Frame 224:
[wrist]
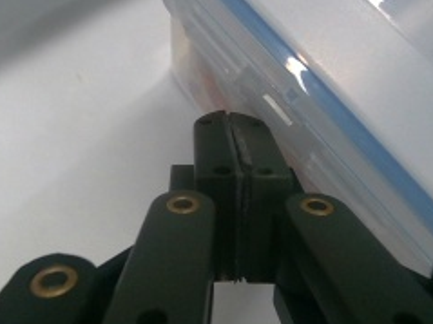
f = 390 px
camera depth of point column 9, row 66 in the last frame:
6 in
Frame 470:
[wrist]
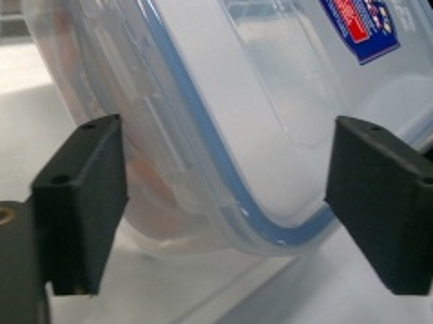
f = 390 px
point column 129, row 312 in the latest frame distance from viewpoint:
12 in
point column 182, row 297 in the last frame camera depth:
13 in
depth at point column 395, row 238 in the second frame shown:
3 in
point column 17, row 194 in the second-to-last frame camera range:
5 in
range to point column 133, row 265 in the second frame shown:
13 in
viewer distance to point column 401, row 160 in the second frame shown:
3 in
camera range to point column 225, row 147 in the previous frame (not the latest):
4 in
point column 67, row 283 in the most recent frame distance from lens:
3 in
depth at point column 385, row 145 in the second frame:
4 in
